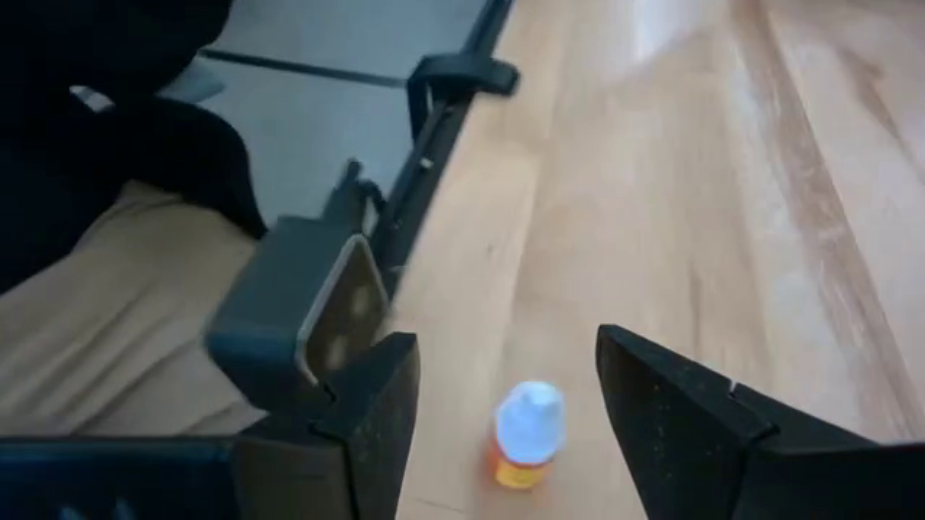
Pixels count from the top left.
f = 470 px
### To withdraw sideways from the grey box seen at <311, 312>, should the gripper move to the left or to the right?
right

### Can you tell me whether the gripper should move up or down in the image to get away from the orange food coloring bottle seen at <525, 432>?
up

### Left or right: which way does the grey box seen at <311, 312> travel to reach the orange food coloring bottle seen at <525, 432> in this shot?
right

### Going by the picture alone, is the grey box seen at <311, 312> up or down from the orange food coloring bottle seen at <525, 432>? One word.
up

